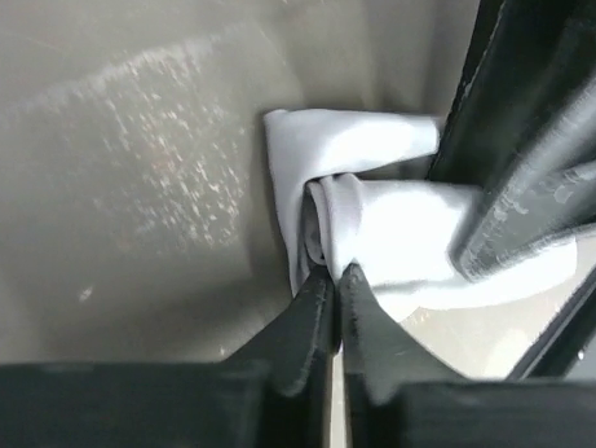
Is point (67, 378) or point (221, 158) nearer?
point (67, 378)

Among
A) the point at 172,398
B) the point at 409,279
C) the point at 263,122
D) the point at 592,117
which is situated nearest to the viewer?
the point at 172,398

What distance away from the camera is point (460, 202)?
0.501ft

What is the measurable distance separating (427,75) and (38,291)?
5.35 inches

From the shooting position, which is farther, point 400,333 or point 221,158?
point 221,158

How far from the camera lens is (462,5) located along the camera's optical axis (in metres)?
0.181

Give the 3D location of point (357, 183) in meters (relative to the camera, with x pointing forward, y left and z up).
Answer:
(0.142, -0.017, 0.012)

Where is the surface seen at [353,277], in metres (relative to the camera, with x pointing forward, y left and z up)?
(0.131, -0.015, -0.014)

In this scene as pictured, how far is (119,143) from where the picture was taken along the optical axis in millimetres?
115

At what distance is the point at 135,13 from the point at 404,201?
84 millimetres

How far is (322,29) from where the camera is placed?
144 mm

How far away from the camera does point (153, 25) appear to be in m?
0.116

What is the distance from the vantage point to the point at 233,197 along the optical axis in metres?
0.134

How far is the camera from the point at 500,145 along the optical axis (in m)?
0.150

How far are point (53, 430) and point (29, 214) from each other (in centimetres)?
8.5

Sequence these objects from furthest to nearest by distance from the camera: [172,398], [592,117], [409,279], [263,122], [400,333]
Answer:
[409,279]
[263,122]
[592,117]
[400,333]
[172,398]

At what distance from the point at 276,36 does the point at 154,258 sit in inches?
2.60

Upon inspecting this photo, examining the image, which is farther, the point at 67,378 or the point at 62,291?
the point at 62,291

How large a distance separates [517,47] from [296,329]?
0.331ft

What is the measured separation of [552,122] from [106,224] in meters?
0.107

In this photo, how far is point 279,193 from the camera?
0.455ft

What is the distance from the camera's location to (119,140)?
0.115 m

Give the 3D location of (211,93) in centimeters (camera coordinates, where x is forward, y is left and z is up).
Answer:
(12.7, 2.1, 3.2)
